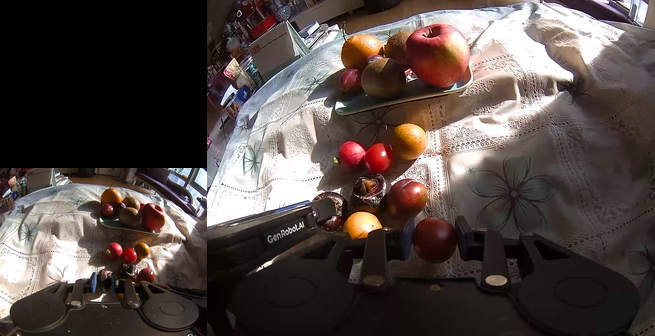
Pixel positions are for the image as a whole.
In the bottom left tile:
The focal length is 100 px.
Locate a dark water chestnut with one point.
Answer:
(104, 278)

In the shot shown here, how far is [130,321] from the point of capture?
43 mm

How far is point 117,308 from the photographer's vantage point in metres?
0.056

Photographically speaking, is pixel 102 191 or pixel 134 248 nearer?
pixel 134 248

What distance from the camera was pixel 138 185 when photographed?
186.8 cm

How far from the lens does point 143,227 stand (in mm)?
250

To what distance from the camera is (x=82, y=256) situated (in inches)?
8.20

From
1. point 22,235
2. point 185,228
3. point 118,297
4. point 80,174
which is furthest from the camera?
point 80,174

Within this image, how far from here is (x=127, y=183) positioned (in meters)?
1.848

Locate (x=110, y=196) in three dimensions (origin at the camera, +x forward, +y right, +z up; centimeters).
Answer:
(24.8, 1.7, 16.0)

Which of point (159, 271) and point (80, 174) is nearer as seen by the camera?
point (159, 271)

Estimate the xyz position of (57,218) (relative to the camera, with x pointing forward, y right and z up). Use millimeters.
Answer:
(220, -121, 88)

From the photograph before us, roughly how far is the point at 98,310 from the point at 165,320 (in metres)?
0.043

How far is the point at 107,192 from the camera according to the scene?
9.60 inches

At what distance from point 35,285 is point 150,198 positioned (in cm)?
73.5

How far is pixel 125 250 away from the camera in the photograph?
209mm

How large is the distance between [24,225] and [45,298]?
268 mm

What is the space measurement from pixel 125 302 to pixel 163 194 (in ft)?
5.152
